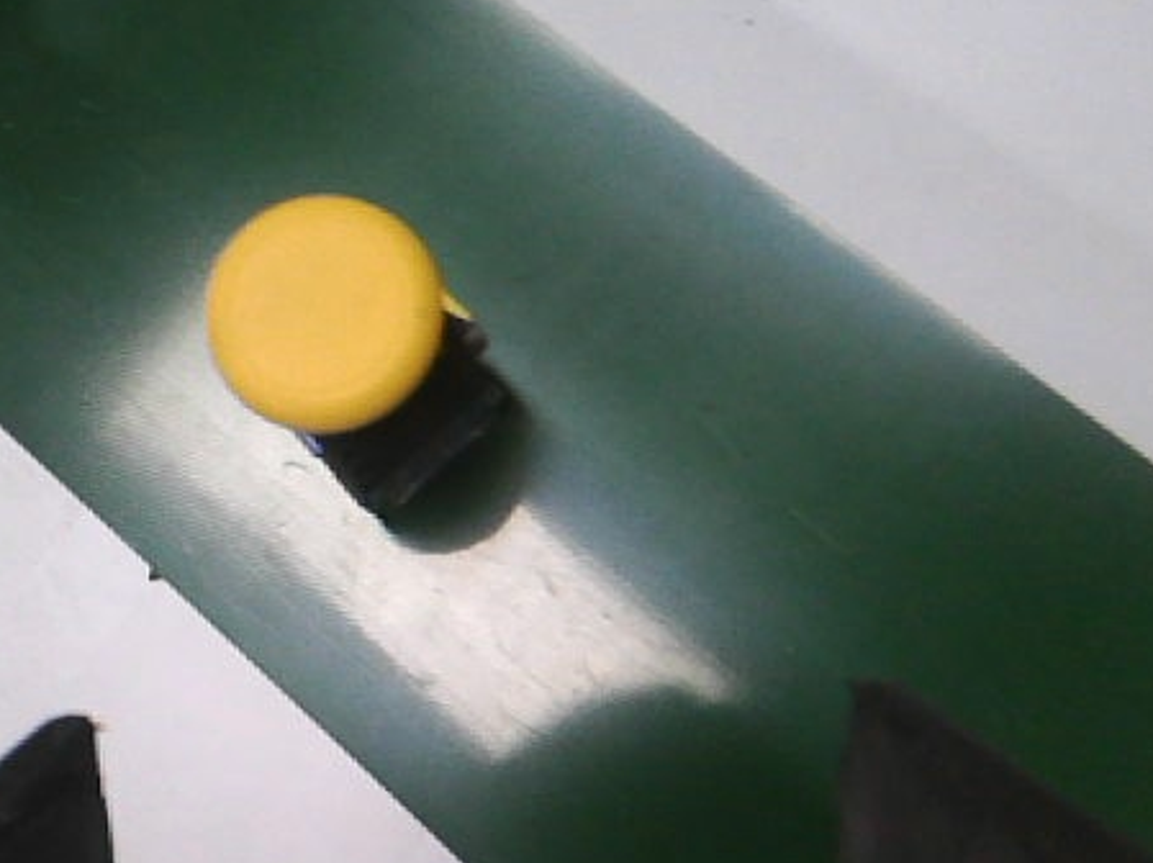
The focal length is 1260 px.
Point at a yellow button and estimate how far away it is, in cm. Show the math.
Position in the image: (324, 296)
Endpoints: (327, 196), (327, 432)
Apparent size = 432 − 196 = 236 px
Physical size ≈ 3.6 cm
Depth = focal length × physical size / apparent size = 1260 × 3.6 / 236 = 19.2 cm
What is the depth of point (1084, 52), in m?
0.336
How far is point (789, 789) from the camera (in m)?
0.240
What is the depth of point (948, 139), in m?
0.336
